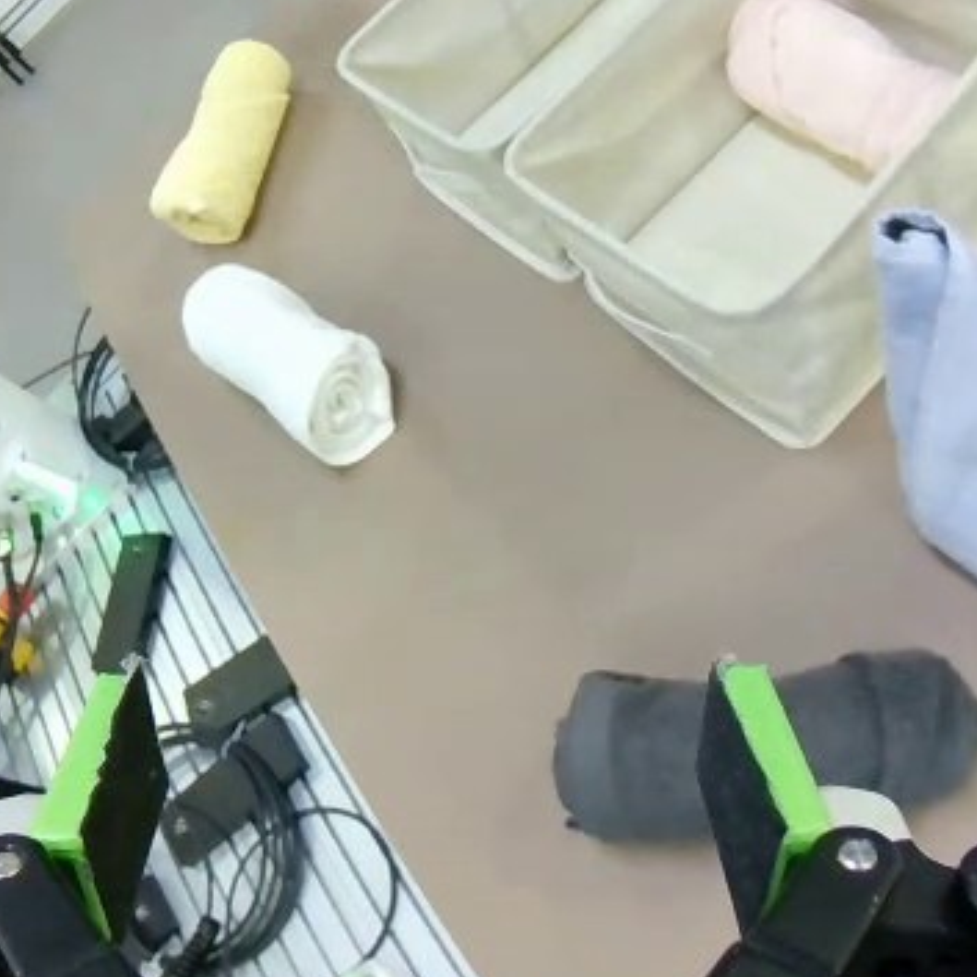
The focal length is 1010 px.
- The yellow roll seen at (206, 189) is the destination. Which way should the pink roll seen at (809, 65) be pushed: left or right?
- left
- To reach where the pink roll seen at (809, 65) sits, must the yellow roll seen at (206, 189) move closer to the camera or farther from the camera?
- closer
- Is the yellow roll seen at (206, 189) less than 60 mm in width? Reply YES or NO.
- NO
